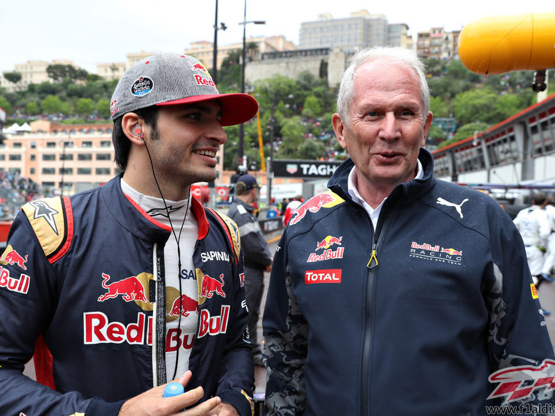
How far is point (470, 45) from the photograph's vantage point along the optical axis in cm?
342

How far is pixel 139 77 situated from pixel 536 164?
3212 cm

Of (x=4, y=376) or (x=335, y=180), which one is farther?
(x=335, y=180)

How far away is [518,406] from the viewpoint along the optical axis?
5.50 ft

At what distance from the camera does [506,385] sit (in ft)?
5.46

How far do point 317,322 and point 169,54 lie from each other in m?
1.23

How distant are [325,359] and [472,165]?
47878 mm

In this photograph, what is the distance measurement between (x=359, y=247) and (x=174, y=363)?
32.8 inches

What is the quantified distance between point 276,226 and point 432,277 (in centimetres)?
2130

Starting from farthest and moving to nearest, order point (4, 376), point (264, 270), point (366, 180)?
point (264, 270)
point (366, 180)
point (4, 376)

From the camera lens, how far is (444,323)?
1.61m

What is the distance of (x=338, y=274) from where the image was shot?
1.74 meters

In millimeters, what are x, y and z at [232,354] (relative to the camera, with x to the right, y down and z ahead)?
(-202, 653, 2013)

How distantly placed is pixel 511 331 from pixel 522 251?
30 centimetres

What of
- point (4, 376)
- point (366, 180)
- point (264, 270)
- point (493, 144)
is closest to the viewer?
point (4, 376)

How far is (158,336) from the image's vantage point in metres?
1.67

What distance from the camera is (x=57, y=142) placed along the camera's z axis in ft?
252

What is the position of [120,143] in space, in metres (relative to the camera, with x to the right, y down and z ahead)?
(-0.67, -0.27, 1.92)

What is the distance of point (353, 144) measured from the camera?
6.24 ft

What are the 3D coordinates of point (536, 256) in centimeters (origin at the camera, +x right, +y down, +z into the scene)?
(499, 94, 873)

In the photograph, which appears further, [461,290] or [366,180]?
[366,180]

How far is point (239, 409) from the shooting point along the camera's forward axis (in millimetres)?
1747

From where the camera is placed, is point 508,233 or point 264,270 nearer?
point 508,233
